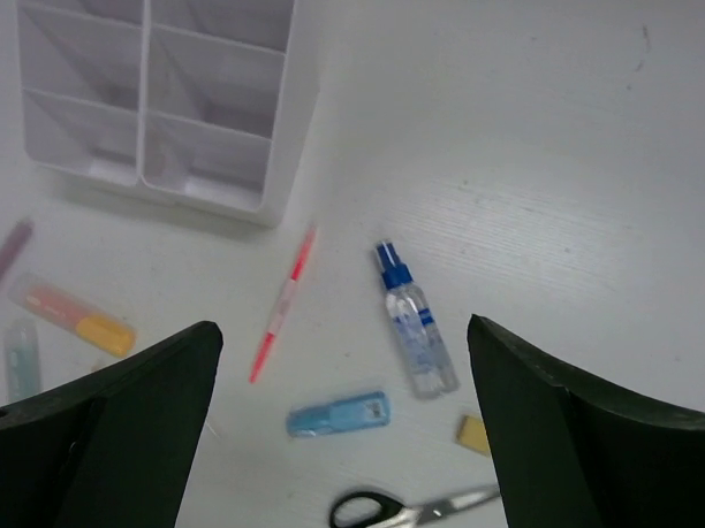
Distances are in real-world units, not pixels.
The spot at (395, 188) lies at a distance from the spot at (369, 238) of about 1.9 inches.
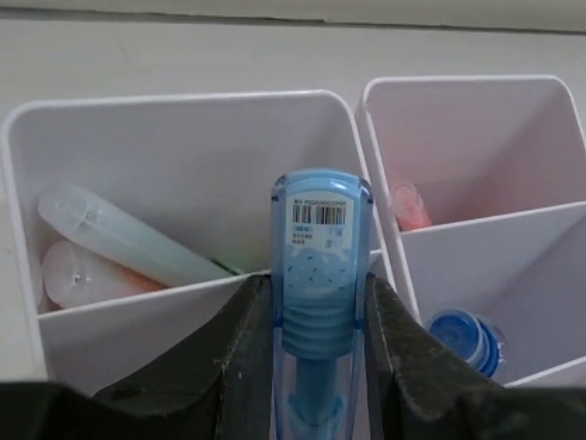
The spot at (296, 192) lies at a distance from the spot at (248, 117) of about 1.5 inches.
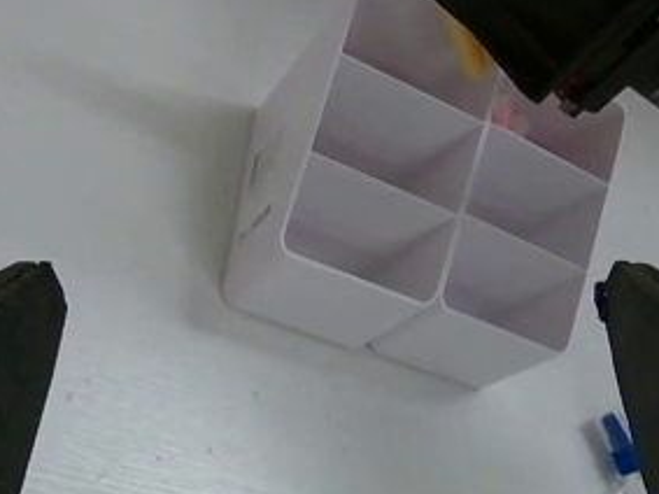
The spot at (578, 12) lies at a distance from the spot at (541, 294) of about 7.8 inches.
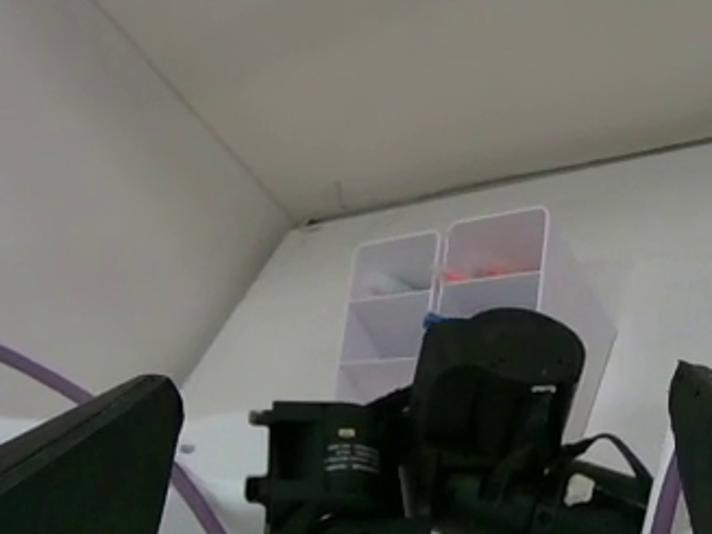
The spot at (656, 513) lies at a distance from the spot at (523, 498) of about 2.5 inches.
